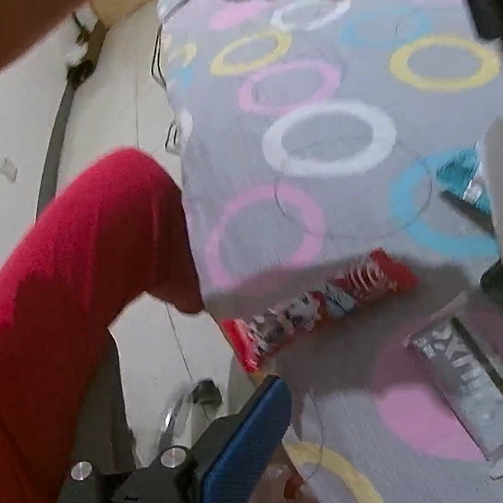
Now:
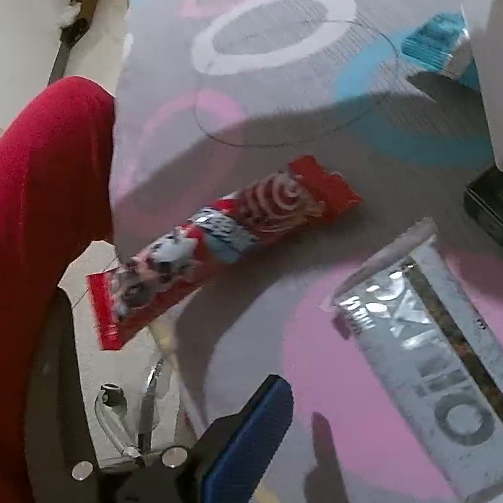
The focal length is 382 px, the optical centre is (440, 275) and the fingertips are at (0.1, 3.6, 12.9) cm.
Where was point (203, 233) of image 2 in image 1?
[325, 298]
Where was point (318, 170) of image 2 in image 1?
[388, 260]
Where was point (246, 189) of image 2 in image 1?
[350, 271]
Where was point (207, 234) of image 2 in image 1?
[327, 299]
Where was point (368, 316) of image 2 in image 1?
[431, 349]
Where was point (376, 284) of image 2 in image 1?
[435, 330]
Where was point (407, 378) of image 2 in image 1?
[454, 384]
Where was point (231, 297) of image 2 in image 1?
[332, 339]
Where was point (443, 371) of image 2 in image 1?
[476, 379]
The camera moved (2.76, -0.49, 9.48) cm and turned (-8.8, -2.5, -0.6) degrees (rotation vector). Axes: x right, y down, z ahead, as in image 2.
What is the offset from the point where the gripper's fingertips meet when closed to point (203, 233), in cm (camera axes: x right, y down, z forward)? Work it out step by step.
In image 1: (325, 298)
Lens distortion: too large to triangulate
Estimated depth: about 11.4 cm
Right of the camera: about -8.3 cm
Down from the camera: about -1.5 cm
Offset = (right, down, depth) - fingertips = (-8.3, -1.5, 11.4) - (0.1, 3.6, 12.9) = (-8.4, -5.1, -1.5) cm
Between the fingers? no
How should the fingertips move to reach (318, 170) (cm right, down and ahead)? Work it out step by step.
In image 1: (388, 260)
Lens distortion: too large to triangulate
Estimated depth: about 14.4 cm
Right of the camera: about -4.9 cm
Down from the camera: about -4.2 cm
Offset = (right, down, depth) - fingertips = (-4.9, -4.2, 14.4) - (0.1, 3.6, 12.9) = (-5.0, -7.8, 1.5) cm
Between the fingers? no
